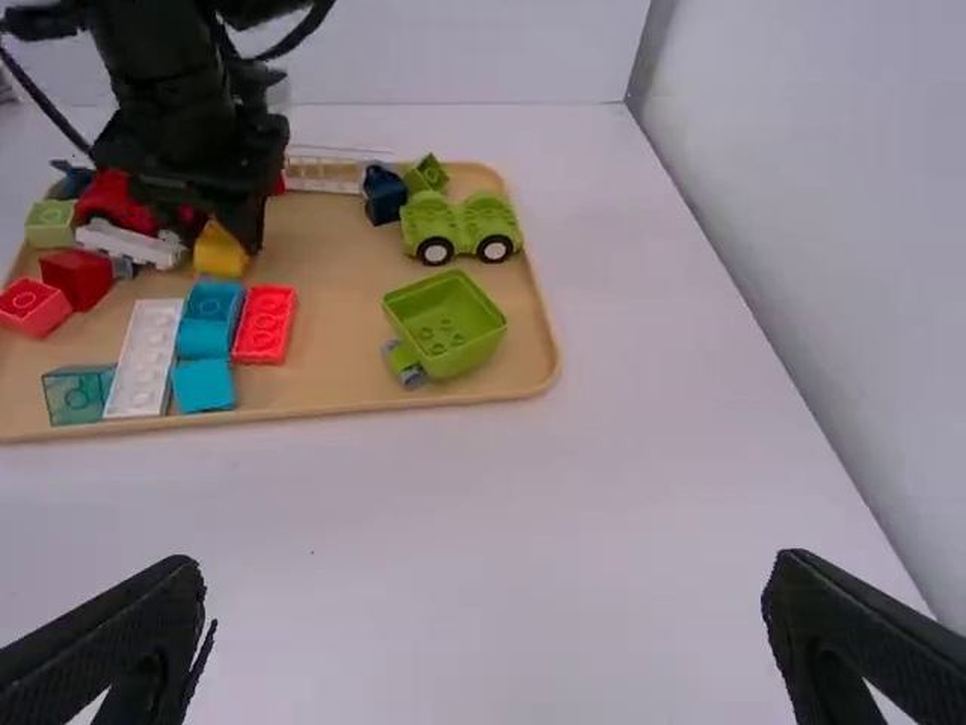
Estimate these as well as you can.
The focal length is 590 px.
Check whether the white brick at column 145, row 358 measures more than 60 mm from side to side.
No

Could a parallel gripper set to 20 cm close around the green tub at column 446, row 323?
Yes

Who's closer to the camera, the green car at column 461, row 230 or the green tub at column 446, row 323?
The green tub

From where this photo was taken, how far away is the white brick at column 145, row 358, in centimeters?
Around 38.0 cm

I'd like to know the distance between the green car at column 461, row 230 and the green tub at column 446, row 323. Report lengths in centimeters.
Around 10.5 cm

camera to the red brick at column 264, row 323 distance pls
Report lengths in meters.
Around 0.410 m

